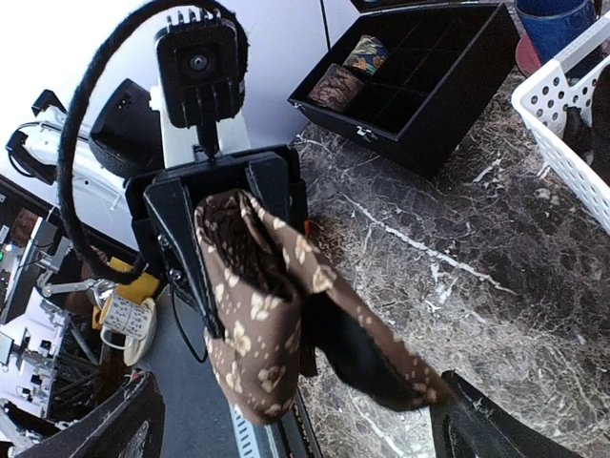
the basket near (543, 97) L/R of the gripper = Right.
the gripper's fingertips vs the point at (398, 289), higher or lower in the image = Lower.
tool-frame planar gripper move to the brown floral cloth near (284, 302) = 0.1 inches left and 1.4 inches up.
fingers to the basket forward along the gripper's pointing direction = 6.9 inches.
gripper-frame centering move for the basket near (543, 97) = 8.3 inches right and 3.9 inches up.
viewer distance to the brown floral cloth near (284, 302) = 3.2 inches.
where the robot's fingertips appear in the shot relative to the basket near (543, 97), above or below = Below.
